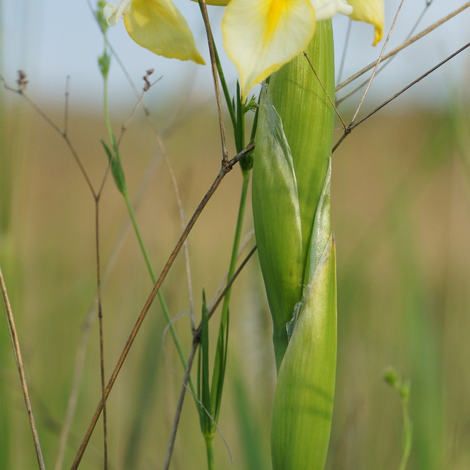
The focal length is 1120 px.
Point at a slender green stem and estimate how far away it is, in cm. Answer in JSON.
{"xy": [154, 282], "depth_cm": 30.3}
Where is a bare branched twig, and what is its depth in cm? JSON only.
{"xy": [180, 406], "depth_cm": 26.9}
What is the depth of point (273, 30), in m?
0.25
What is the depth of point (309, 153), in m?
0.28
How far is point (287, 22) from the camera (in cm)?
24.6
